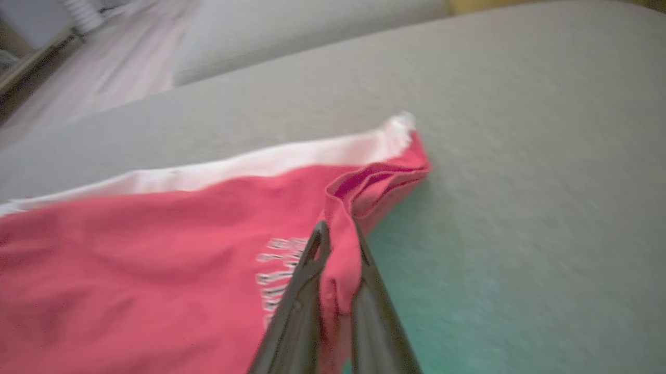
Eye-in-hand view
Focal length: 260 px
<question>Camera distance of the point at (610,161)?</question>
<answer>0.150 metres</answer>
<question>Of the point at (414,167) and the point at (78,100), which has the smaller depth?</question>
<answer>the point at (414,167)</answer>
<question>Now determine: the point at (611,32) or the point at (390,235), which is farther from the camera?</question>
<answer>the point at (611,32)</answer>
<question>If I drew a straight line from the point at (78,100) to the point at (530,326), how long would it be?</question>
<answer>2.193 metres</answer>
